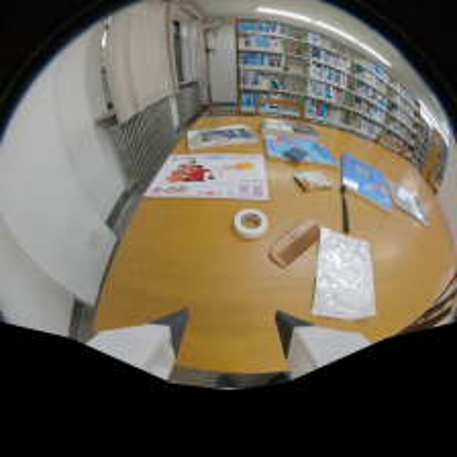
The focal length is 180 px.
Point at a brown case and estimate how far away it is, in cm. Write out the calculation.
Pixel: (294, 243)
Endpoints: (287, 233), (304, 252)
Apparent span = √((304 - 287)² + (252 - 233)²) = 25 px
Physical span ≈ 4.7 cm
Depth = focal length · physical span / apparent span = 180 · 4.7 / 25 = 33.8 cm
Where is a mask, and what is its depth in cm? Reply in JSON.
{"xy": [343, 272], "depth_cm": 27.5}
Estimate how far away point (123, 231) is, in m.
1.309
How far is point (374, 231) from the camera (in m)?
0.332
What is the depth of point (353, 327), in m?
0.208
